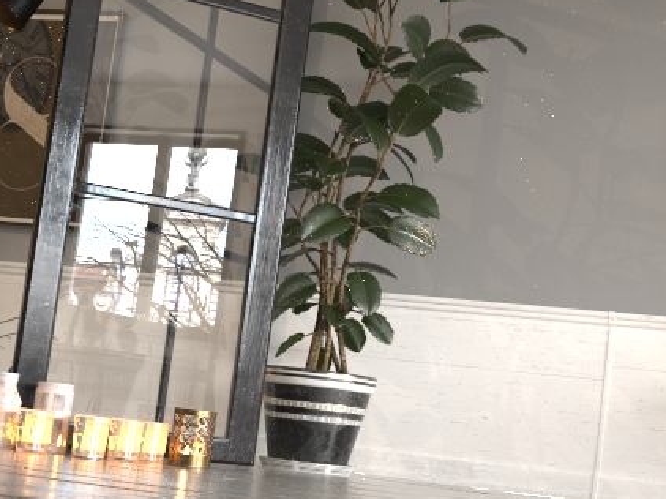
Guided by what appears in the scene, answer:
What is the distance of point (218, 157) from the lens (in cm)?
372

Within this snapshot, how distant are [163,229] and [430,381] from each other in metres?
1.26

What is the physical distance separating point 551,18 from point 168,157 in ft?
5.14

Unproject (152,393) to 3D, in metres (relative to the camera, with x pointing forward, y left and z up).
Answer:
(3.61, 0.46, -0.37)

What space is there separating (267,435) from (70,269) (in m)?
0.90

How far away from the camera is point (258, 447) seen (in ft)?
15.4

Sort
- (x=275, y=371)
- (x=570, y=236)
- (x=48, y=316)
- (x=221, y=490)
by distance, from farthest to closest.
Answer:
1. (x=570, y=236)
2. (x=275, y=371)
3. (x=48, y=316)
4. (x=221, y=490)

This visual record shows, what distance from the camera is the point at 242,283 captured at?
3721mm

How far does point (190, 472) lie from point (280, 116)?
42.7 inches

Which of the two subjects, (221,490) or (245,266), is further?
(245,266)

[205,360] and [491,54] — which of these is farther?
[491,54]

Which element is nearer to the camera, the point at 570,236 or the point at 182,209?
the point at 182,209

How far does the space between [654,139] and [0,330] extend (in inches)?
95.8

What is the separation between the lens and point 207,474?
3155 millimetres

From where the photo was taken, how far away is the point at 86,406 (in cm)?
354

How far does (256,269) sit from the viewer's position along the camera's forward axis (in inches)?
147

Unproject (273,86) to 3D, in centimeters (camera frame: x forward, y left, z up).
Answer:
(378, 16, 44)

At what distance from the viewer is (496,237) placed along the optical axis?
4.54 metres

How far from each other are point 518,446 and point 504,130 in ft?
3.40

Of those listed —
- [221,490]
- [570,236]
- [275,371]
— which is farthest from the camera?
[570,236]

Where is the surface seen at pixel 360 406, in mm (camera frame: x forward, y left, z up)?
(4114, -82, -463)

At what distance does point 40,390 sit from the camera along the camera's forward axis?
11.0 feet

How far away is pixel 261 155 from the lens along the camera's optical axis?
3.77 m
